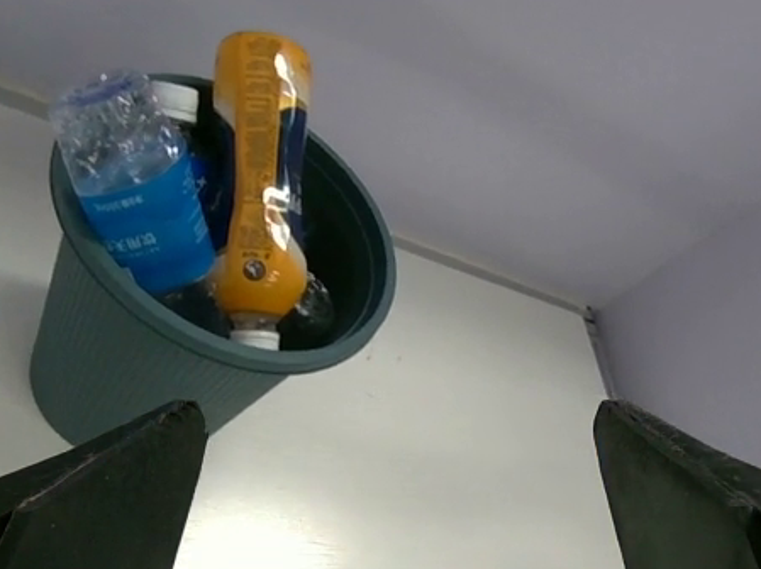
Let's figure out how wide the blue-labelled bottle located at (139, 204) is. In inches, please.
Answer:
2.5 in
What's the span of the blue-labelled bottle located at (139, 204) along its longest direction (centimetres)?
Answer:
12.0 cm
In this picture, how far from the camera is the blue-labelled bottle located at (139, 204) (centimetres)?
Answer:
33.9 cm
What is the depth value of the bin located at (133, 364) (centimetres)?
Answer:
40.1 cm
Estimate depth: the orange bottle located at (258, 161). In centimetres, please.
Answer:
40.7 cm
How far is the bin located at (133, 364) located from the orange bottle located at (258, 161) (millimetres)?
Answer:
146 mm
